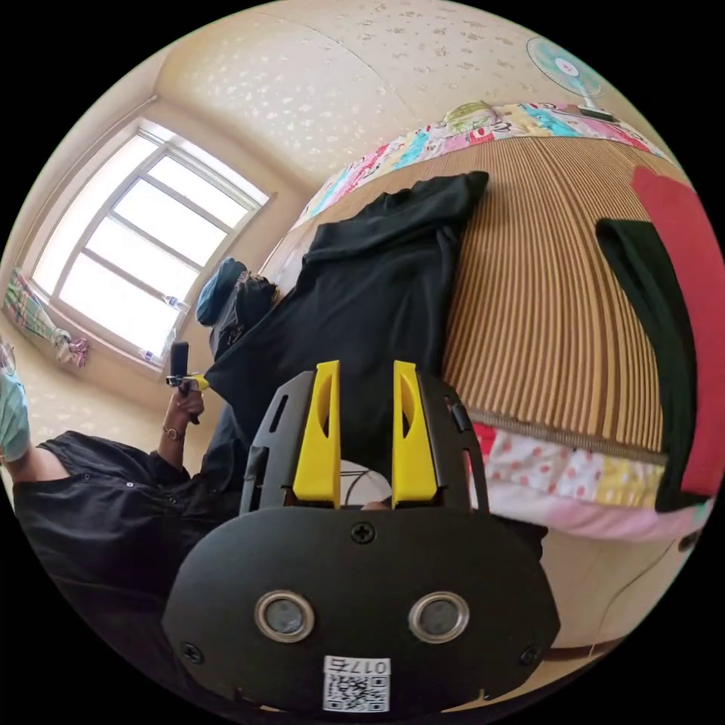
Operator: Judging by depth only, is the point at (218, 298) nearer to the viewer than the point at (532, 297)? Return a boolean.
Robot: false
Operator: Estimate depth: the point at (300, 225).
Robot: Along the camera's viewing axis, the point at (300, 225) is 47.8 in out.
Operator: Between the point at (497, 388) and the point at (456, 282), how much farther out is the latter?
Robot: Relative to the point at (497, 388), the point at (456, 282) is further back by 3.4 in.
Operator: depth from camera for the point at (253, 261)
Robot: Relative to the camera, the point at (253, 261) sits at a depth of 66.7 in.
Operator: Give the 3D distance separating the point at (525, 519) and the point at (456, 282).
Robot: Straight-line distance, the point at (525, 519) to the point at (456, 282): 12.5 in.
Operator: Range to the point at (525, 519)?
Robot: Measured from the camera, the point at (525, 519) is 5.4 in away.
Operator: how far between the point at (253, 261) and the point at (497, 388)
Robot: A string stretched from the point at (253, 261) to the point at (497, 388) would measure 85.5 in.
